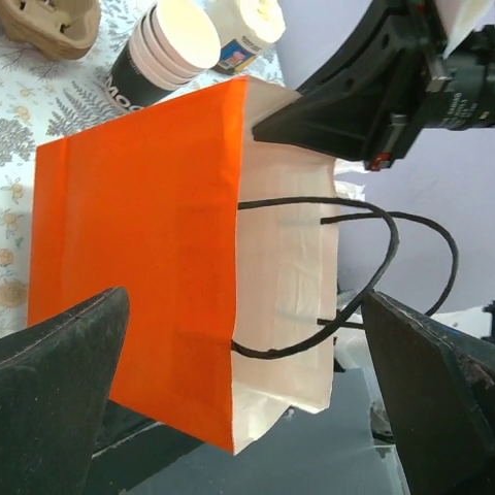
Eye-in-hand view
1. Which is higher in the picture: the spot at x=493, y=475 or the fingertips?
In the picture, the fingertips appear higher than the spot at x=493, y=475.
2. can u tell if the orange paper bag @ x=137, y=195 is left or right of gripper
To bring the tool in line with the orange paper bag, nudge it left.
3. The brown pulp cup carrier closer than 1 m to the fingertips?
yes
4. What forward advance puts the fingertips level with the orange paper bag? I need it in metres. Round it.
Along the gripper's pointing direction, the orange paper bag lies ahead of the fingertips by 0.12 m.
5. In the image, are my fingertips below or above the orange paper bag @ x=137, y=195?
In the image, the fingertips are below the orange paper bag @ x=137, y=195.
